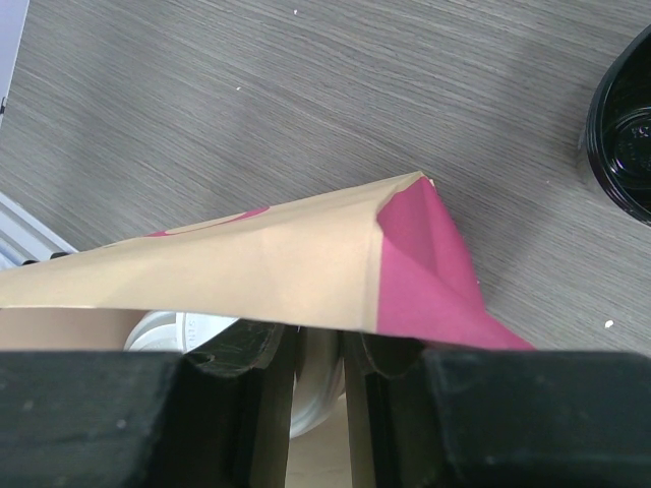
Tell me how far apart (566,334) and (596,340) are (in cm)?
1.7

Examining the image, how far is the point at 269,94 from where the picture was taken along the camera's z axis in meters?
0.31

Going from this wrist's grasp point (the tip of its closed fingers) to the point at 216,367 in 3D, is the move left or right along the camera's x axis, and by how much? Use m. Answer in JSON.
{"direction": "left", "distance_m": 0.017}

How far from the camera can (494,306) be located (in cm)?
26.7

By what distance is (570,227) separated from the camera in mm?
248

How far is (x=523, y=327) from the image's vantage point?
0.861ft

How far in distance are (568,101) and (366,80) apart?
13.0 cm

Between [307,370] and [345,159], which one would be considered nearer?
[307,370]

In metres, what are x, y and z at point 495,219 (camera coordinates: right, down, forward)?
(0.112, -0.016, 0.263)

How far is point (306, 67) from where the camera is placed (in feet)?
0.99

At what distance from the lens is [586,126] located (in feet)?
0.53

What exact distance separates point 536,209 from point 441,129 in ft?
0.27

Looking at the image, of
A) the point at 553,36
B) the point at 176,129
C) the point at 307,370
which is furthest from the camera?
the point at 176,129

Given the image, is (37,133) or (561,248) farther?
(37,133)

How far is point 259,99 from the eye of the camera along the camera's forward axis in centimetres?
31.8

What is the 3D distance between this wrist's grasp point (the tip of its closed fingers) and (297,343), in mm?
25

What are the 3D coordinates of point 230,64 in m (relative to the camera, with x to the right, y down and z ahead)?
(-0.079, -0.147, 0.324)

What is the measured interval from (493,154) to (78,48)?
39.4 centimetres

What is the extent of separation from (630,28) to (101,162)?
1.404 feet

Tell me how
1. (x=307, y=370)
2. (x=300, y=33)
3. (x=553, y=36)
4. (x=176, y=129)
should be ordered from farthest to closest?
(x=176, y=129) → (x=300, y=33) → (x=553, y=36) → (x=307, y=370)

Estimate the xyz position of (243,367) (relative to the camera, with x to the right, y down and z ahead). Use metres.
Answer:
(-0.015, 0.022, 0.070)

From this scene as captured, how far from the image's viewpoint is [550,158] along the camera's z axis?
248mm

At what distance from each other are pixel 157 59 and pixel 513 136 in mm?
302

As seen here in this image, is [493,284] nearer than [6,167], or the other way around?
[493,284]

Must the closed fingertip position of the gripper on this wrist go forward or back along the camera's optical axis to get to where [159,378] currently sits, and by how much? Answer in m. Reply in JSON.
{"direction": "back", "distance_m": 0.112}

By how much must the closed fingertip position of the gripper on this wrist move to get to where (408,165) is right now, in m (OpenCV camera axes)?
(0.060, -0.073, 0.131)

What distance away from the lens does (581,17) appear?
0.772 feet
